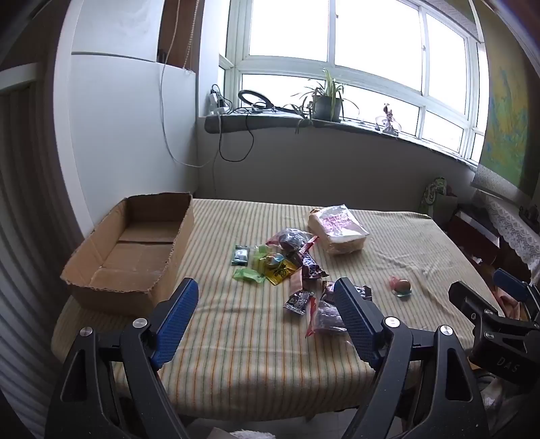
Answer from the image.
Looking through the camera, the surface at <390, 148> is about 73.4 cm away.
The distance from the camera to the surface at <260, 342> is 20.6 cm.
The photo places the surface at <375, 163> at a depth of 77.5 cm.
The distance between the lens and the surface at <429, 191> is 77.0 cm.
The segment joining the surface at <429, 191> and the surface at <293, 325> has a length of 97.4 cm.
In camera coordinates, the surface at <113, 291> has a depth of 17.2 cm.
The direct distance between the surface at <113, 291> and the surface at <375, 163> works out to 93.7 cm.
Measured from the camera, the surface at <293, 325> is 22.7 cm away.
